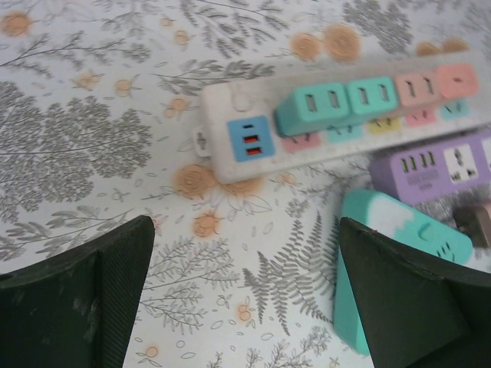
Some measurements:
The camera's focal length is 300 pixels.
[INFO] lateral gap from the fingertips to the purple strip at x=433, y=164 (centimetres): 17.7 to the right
[INFO] fingertip plane to the purple strip at x=433, y=164 (centimetres): 11.5
[INFO] the white power strip at x=219, y=106 offset from the jaw tips along pointing direction (centimetres): 11.9
[INFO] fingers to the teal triangular socket at x=399, y=226 forward along the gripper's pointing direction (centimetres): 5.3
[INFO] the white power strip at x=219, y=106 left/right from fingers (centimetres): 2.2 to the left
